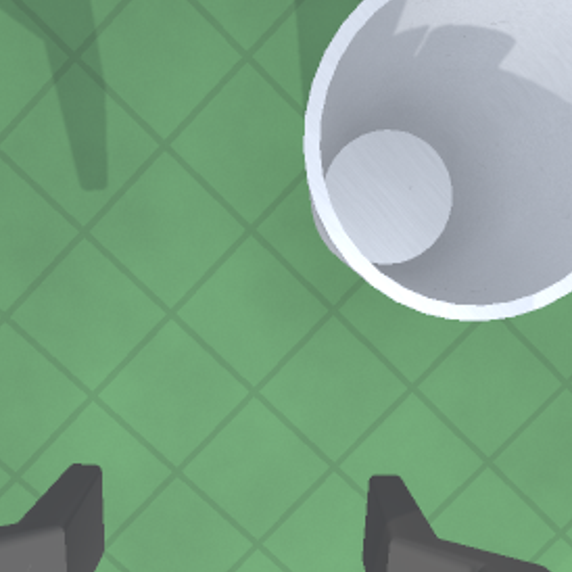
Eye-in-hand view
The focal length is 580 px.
Q1. Does pixel [222, 424] lie beyond 50 centimeters of the camera?
(A) No
(B) Yes
A1. (A)

Q2. What is the depth value of the cup @ [479, 136]?
(A) 11.0 centimeters
(B) 4.8 centimeters
(C) 7.2 centimeters
(D) 16.8 centimeters
A2. (D)

Q3. Report the depth value at pixel [320, 391].
(A) 37.1 centimeters
(B) 9.9 centimeters
(C) 71.8 centimeters
(D) 19.1 centimeters
A3. (D)

Q4. What depth does the camera see pixel [138, 318] at?
(A) 37.8 centimeters
(B) 18.7 centimeters
(C) 9.3 centimeters
A4. (B)

Q5. what's the real distance pixel [222, 424] to the cup @ [479, 136]
(A) 11.7 centimeters
(B) 8.2 centimeters
(C) 24.0 centimeters
(D) 16.8 centimeters
A5. (A)

Q6. Is pixel [456, 397] at less than 10 centimeters from the camera?
(A) Yes
(B) No
A6. (B)

